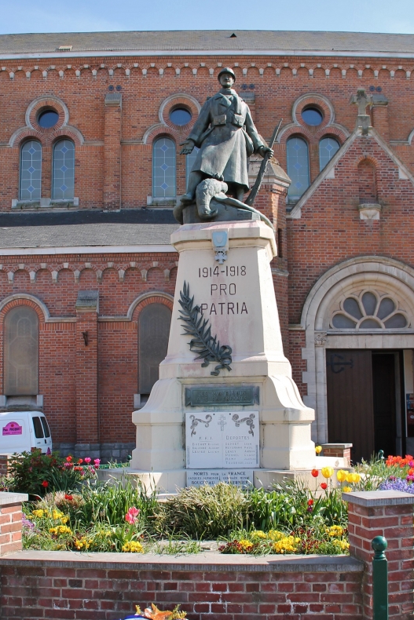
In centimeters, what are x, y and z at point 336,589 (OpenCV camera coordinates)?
(95, 205, 475)

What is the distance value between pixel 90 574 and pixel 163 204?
60.9ft

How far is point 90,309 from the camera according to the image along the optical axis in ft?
58.9

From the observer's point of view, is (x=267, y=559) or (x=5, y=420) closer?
(x=267, y=559)

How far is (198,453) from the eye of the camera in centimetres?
761

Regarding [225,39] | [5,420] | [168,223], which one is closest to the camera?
[5,420]

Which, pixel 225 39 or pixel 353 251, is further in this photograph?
pixel 225 39

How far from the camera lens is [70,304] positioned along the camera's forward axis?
1842cm

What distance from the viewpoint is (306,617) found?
4.75 m

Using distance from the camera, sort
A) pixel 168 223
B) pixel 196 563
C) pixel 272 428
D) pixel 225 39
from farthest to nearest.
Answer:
pixel 225 39 → pixel 168 223 → pixel 272 428 → pixel 196 563

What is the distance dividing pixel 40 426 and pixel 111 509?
35.7 ft

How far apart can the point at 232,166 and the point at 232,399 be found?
10.2 feet

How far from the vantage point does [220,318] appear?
26.2 ft

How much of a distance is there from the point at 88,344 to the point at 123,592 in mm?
13412

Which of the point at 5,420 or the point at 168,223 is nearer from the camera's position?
the point at 5,420

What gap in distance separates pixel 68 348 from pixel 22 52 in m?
11.6

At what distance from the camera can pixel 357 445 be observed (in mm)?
16734

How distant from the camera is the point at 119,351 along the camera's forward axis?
723 inches

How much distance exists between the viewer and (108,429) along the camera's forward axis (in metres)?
18.0

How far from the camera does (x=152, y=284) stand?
1838 centimetres

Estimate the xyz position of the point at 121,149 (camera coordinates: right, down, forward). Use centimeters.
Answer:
(-293, -548, 2328)

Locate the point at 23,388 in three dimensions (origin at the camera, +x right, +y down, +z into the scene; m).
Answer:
(-5.14, 2.21, 18.54)

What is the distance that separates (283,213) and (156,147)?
27.8 feet
